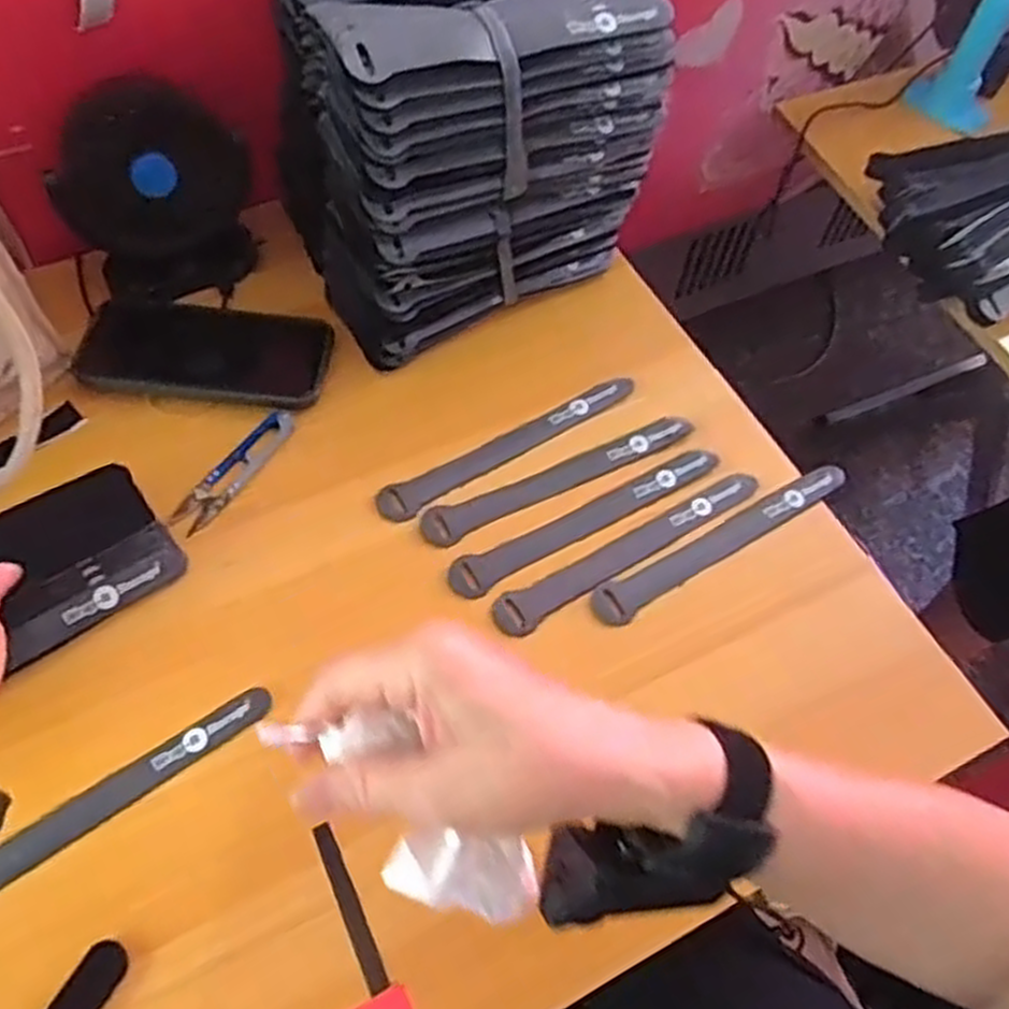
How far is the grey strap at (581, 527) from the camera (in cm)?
54.6
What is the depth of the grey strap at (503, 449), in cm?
57.2
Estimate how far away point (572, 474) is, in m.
0.555
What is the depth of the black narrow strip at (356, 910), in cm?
43.1
